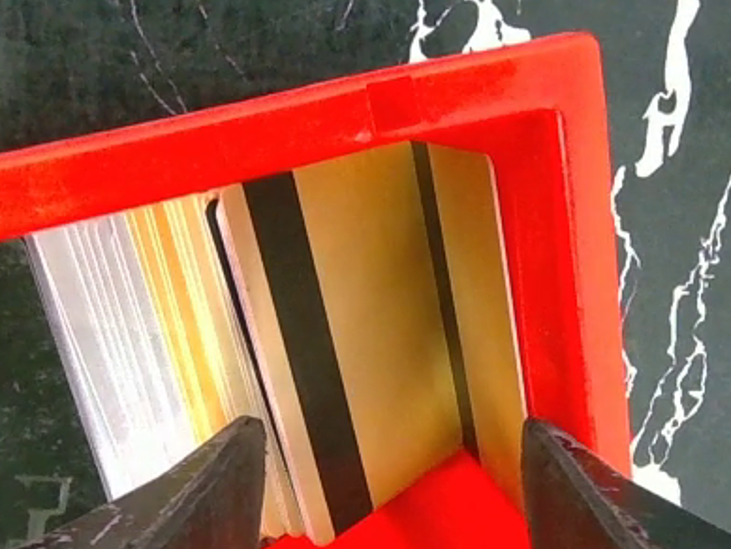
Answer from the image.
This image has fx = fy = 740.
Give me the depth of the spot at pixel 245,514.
12.6 cm from the camera.
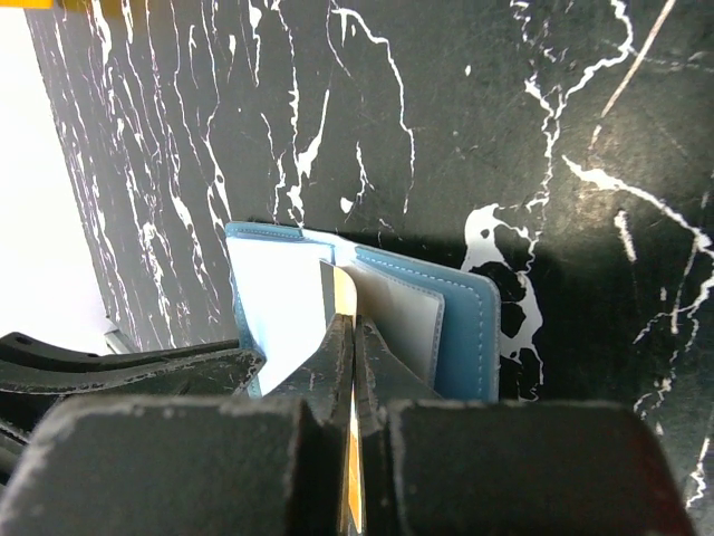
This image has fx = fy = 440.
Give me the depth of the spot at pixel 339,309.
16.1 cm from the camera.
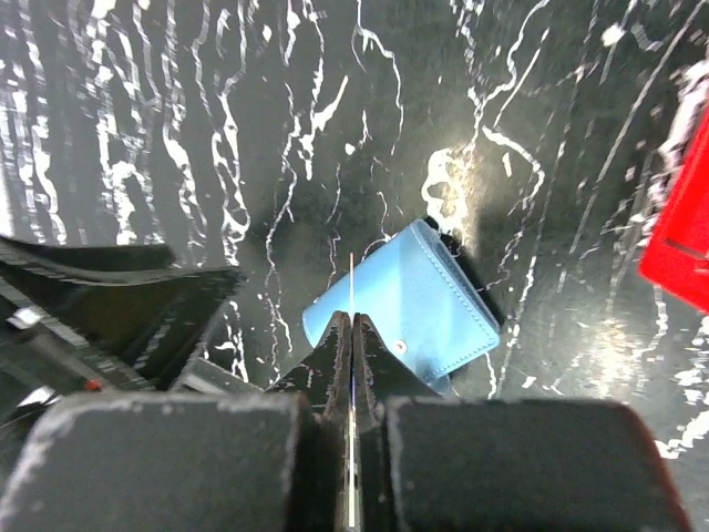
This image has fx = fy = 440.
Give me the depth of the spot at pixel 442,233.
23.6 cm from the camera.
